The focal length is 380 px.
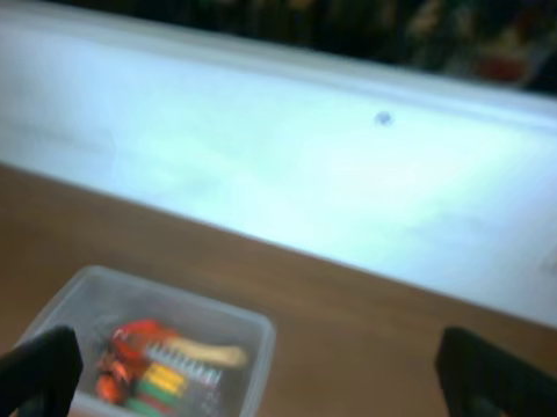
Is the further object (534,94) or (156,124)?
(156,124)

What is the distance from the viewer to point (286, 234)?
2.592ft

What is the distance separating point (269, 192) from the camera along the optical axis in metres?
0.74

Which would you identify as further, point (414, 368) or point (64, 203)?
point (64, 203)

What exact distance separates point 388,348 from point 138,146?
0.61 metres

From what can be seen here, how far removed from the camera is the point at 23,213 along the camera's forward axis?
0.79 m

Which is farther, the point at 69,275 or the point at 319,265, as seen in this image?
the point at 319,265

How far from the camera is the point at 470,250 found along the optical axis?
0.69 meters

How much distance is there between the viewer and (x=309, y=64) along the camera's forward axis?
574 millimetres

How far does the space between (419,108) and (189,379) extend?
536 millimetres

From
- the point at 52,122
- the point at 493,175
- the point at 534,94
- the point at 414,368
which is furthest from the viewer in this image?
the point at 52,122

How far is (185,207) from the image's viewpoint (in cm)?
82.5

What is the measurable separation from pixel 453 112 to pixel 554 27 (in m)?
0.21

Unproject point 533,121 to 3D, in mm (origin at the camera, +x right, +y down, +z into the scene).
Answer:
(344, -119, 529)

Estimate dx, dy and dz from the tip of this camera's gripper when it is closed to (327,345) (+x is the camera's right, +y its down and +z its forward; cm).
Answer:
(9.1, 20.4, 56.5)

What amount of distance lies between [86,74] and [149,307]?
0.46m

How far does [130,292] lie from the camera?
22.51 inches

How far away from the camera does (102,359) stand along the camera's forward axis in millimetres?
569

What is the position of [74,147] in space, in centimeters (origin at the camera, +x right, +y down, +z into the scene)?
(-45.6, -13.6, 81.1)

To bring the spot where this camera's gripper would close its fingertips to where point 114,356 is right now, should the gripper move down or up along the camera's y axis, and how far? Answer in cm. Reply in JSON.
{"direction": "down", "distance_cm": 19.8}

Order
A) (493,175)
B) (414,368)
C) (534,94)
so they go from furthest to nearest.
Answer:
(414,368) > (493,175) > (534,94)

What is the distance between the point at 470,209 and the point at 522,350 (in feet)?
0.98

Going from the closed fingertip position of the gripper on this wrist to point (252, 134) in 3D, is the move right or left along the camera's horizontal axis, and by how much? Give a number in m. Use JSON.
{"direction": "left", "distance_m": 0.041}

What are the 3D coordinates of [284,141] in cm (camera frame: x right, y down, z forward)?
(1.0, -11.6, 66.0)

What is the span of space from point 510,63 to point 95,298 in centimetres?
77.4

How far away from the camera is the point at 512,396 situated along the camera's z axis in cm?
7.0

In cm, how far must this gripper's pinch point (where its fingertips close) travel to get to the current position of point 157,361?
55.4
